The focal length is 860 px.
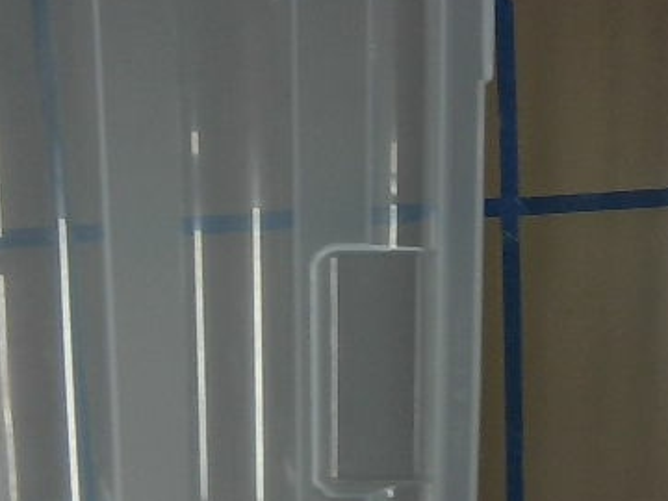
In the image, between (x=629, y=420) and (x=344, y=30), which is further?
(x=629, y=420)

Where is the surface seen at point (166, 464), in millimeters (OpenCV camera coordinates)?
(-94, 120, 487)

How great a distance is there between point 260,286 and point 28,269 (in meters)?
0.124

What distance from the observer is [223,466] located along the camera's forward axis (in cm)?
48.7

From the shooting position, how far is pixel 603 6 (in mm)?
450

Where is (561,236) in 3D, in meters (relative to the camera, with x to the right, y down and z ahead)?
(0.125, -0.008, 0.468)

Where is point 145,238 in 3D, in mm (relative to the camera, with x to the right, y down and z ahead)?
(-101, -6, 468)

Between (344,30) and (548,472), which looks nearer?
(344,30)

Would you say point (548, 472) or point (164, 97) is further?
point (548, 472)

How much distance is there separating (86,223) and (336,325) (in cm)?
14.5

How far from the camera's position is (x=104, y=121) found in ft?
1.504

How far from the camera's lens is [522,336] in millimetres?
477

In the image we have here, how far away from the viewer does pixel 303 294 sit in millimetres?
473

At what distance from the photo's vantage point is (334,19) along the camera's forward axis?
17.77 inches

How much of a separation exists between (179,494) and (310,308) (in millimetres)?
130

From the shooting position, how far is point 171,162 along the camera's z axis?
18.18 inches

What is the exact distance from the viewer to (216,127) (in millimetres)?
459

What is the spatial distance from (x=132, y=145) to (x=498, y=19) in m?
0.203

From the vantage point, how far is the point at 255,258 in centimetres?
47.0

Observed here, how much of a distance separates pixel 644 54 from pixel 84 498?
0.392 metres

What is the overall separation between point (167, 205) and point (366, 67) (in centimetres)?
12.8
